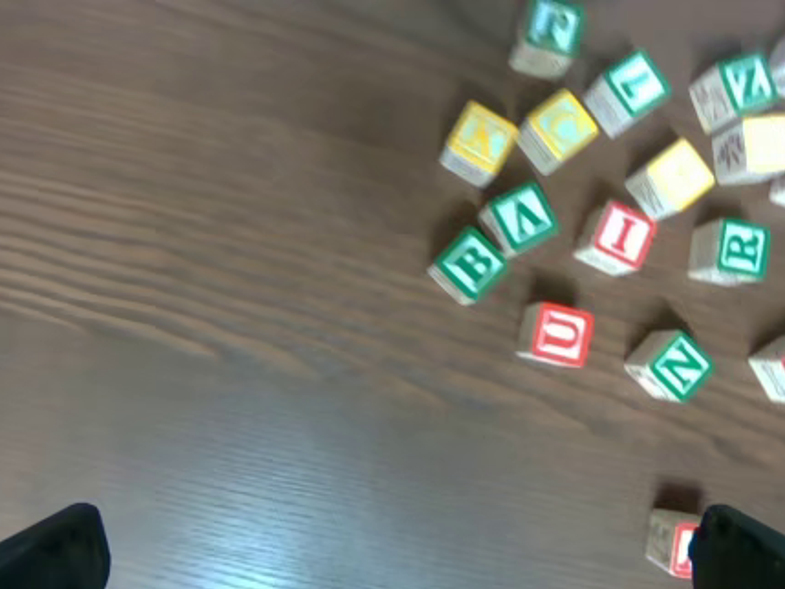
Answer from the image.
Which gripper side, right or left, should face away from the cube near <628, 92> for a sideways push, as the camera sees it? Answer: Left
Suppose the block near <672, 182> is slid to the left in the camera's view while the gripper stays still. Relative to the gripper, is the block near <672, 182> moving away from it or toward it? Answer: Toward it
